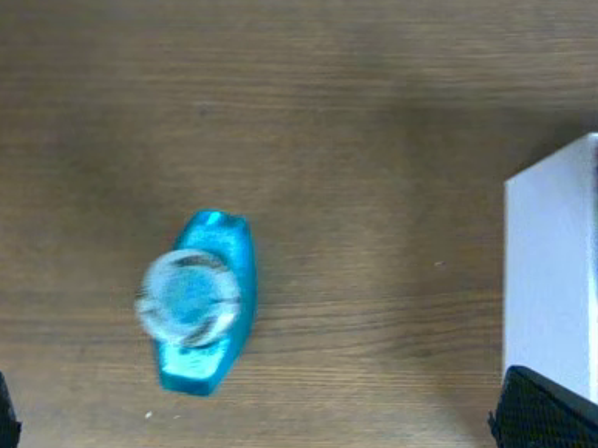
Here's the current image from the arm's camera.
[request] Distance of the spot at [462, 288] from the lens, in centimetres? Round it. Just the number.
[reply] 34
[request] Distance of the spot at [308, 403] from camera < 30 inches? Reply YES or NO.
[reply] YES
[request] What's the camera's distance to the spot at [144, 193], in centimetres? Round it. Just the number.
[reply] 34
